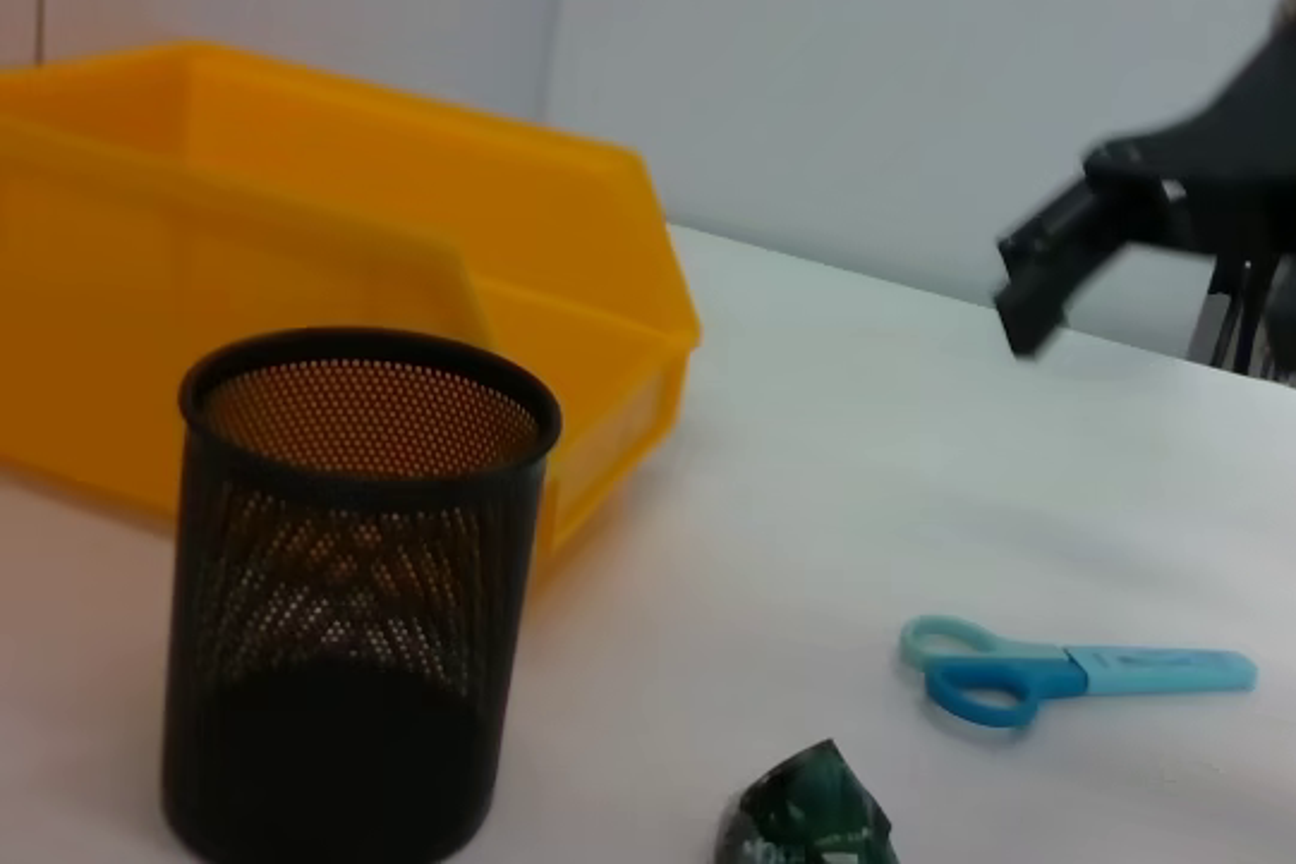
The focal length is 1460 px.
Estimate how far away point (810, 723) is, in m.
0.418
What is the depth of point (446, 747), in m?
0.331
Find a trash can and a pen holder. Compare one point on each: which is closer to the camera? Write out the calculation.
Trash can: at (310, 293), depth ~ 41.1 cm
Pen holder: at (346, 592), depth ~ 30.5 cm
Depths: 30.5 < 41.1
Answer: pen holder
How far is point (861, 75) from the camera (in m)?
0.828
